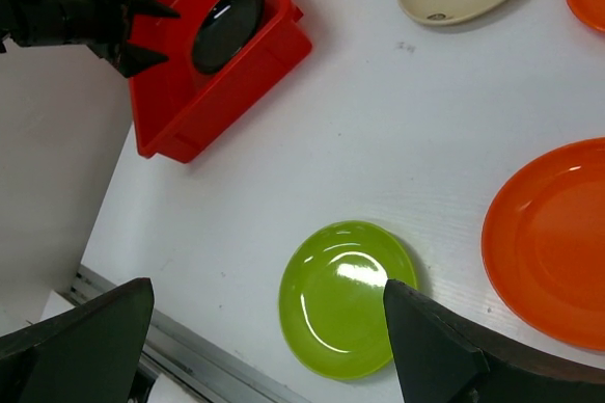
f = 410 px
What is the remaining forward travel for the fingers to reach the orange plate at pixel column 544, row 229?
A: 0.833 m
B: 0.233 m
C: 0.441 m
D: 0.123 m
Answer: D
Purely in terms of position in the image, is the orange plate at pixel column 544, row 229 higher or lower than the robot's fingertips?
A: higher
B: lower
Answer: A
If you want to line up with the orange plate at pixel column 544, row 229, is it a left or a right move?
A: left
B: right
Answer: B
